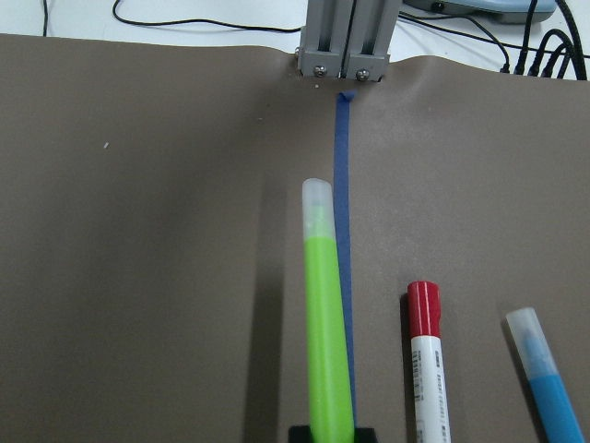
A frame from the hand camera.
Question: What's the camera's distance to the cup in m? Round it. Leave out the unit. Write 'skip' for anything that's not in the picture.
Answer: skip

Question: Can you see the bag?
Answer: No

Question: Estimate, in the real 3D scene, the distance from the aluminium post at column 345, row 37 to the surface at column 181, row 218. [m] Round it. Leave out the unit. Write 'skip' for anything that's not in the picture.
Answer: 0.17

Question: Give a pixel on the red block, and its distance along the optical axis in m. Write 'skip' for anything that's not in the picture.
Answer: skip

